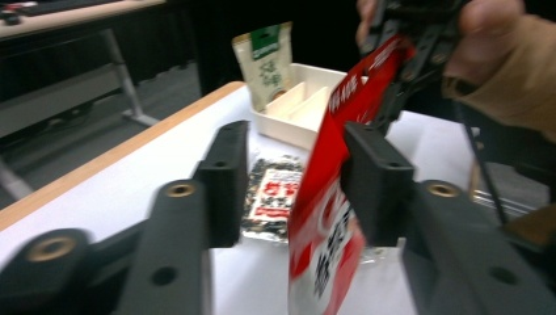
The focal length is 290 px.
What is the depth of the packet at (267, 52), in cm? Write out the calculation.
Real size ~ 11.9 cm
Opposite edges: (260, 29), (281, 93)
Size in pixels = sqrt((281 - 260)**2 + (93 - 29)**2) = 67 px
Distance from the camera = focal length * real size / size in pixels = 290 * 11.9 / 67 = 51.5 cm
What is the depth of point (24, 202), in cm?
42.5
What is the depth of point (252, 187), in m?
0.400
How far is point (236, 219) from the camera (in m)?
0.087
